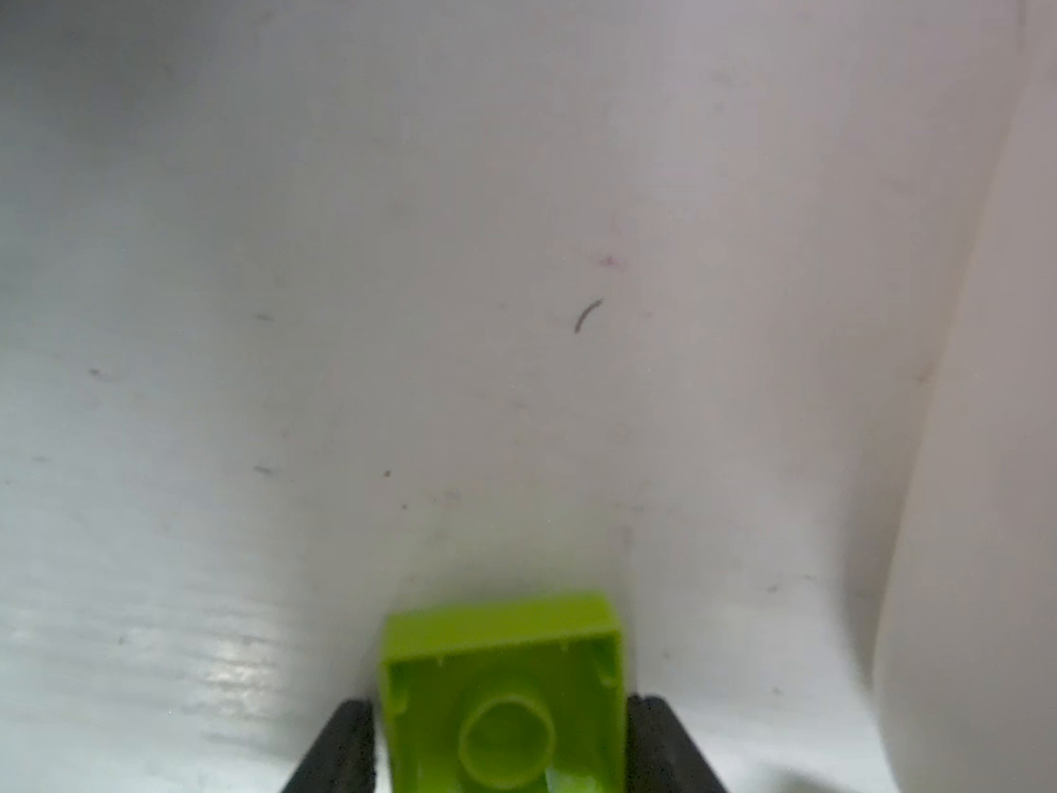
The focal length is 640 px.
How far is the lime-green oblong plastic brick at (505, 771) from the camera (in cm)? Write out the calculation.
Real size ≈ 3.1 cm
Edges: (391, 772), (623, 771)
Size in pixels = √((623 - 391)² + (772 - 771)²) = 232 px
Distance = focal length × real size / size in pixels = 640 × 3.1 / 232 = 8.6 cm
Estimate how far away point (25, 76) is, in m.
0.076
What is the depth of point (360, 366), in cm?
8.7
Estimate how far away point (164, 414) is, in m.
0.086
